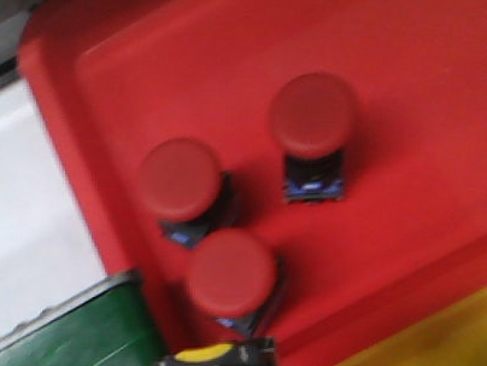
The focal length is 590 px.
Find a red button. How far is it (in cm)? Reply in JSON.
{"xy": [315, 108], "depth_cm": 25.6}
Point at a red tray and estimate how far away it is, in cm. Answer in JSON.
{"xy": [465, 75], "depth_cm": 32.2}
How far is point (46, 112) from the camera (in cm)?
34.0
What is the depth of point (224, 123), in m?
0.345
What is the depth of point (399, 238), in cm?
31.0
